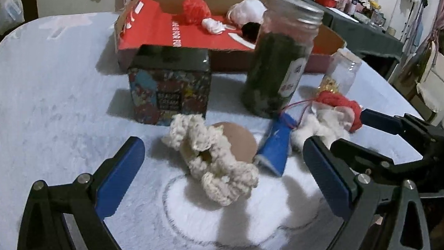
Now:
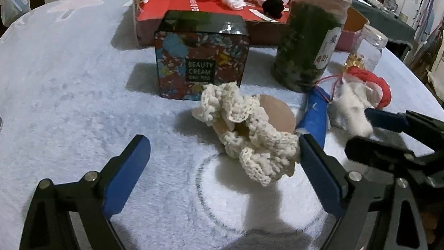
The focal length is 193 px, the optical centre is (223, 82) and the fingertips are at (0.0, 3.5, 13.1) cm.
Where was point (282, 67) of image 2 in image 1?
[250, 95]
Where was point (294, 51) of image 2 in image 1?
[258, 81]
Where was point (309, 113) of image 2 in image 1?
[270, 140]
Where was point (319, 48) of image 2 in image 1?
[283, 78]
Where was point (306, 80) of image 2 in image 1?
[274, 106]
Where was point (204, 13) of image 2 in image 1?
[175, 48]
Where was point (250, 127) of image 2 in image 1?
[212, 154]
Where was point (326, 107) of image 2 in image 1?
[289, 133]
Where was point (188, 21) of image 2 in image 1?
[158, 56]
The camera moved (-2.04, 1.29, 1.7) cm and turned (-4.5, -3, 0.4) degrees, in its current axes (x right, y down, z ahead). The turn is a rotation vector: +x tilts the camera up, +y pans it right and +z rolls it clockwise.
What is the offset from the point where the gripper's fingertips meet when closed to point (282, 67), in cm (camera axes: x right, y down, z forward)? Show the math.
Same point in image 1: (250, 95)
Lens distortion: too large to triangulate
Depth ≈ 19.0 cm
Right of the camera ≈ 6.1 cm
Down from the camera ≈ -1.5 cm
Offset = (right, down, depth) - fingertips = (6.1, -1.5, 19.0) - (0.0, 3.5, 13.1) = (6.1, -5.0, 5.9) cm
Between the fingers? no
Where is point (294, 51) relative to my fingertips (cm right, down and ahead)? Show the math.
Same point in image 1: (258, 81)
Lens distortion: too large to triangulate
Depth ≈ 17.2 cm
Right of the camera ≈ 6.7 cm
Down from the camera ≈ -3.0 cm
Offset = (right, down, depth) - fingertips = (6.7, -3.0, 17.2) - (0.0, 3.5, 13.1) = (6.7, -6.5, 4.1) cm
Between the fingers? no
